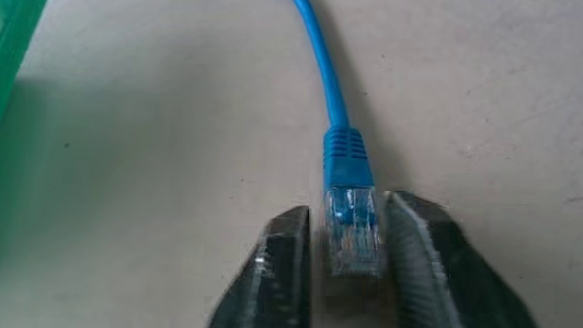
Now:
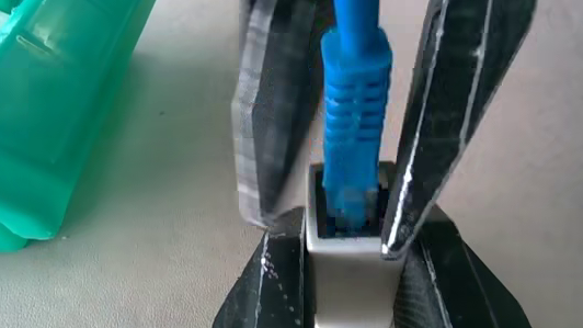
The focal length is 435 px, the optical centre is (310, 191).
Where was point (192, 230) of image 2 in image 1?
[101, 277]
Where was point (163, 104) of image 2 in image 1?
[67, 134]
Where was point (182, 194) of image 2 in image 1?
[89, 236]
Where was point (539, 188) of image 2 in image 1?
[472, 179]
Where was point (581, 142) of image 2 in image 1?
[513, 122]
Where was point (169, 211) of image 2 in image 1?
[76, 257]
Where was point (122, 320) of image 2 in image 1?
out of view
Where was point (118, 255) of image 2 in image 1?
[21, 316]
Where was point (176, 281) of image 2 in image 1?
out of view
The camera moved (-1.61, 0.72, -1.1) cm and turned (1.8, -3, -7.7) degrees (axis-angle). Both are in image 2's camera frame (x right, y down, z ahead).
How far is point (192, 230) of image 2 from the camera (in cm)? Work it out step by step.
Same point in image 1: (101, 277)
Lens distortion: small
Without the rotation = (101, 277) rotated by (-1.8, 3, 7.7) degrees = (117, 262)
Shift in x = 117 - 192 = -75 px
Pixels from centre = 117 - 310 = -193 px
Depth = (focal length * move right - pixels from centre * move ahead) / shift = (435 * (-1.61) - (-193) * (-1.1)) / (-75) = (-700.35 - 212.3) / (-75) = -912.65 / (-75) = 12.2 cm
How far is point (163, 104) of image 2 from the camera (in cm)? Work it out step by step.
Same point in image 1: (67, 134)
Lens distortion: small
Without the rotation = (67, 134) rotated by (-1.8, 3, 7.7) degrees = (106, 120)
Shift in x = 106 - 163 = -57 px
Pixels from centre = 106 - 310 = -204 px
Depth = (focal length * move right - pixels from centre * move ahead) / shift = (435 * (-1.61) - (-204) * (-1.1)) / (-57) = (-700.35 - 224.4) / (-57) = -924.75 / (-57) = 16.2 cm
